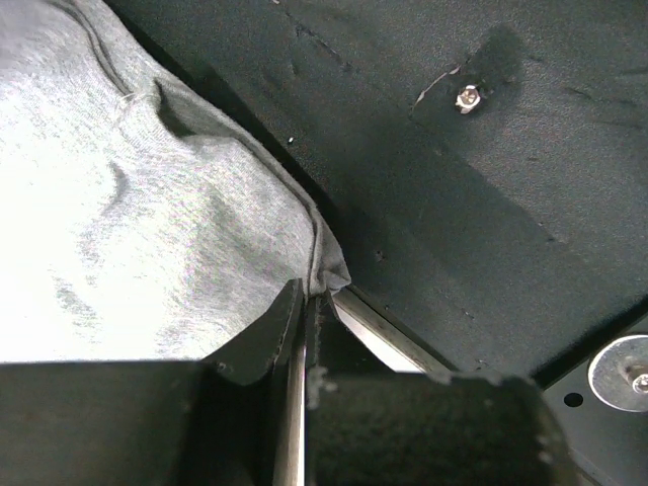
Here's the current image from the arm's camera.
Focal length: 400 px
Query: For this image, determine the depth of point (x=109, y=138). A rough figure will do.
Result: In camera coordinates, point (x=109, y=138) has a depth of 15 centimeters.
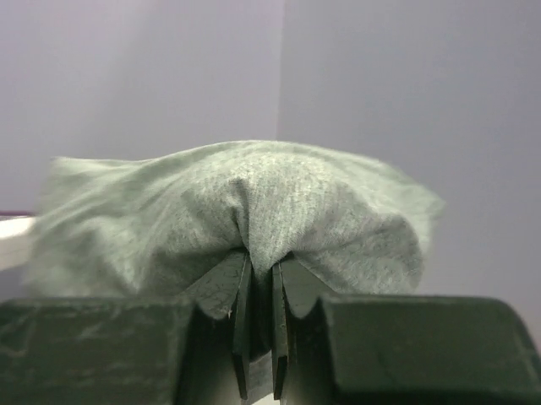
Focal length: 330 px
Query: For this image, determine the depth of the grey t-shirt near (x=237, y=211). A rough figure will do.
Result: In camera coordinates, the grey t-shirt near (x=237, y=211) has a depth of 11 centimeters.
